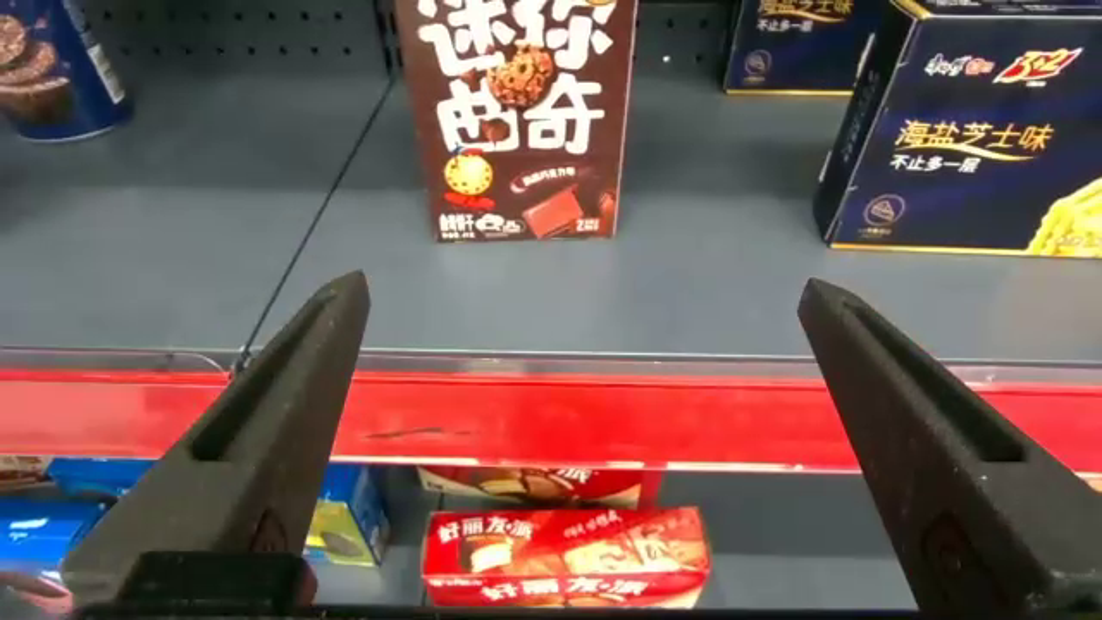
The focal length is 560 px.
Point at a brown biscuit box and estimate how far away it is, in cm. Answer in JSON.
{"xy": [519, 62], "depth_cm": 22.1}
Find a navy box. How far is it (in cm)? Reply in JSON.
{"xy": [961, 169], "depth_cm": 24.5}
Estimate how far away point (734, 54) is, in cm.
39.3
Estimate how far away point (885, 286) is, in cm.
25.7
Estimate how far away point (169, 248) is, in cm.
28.0
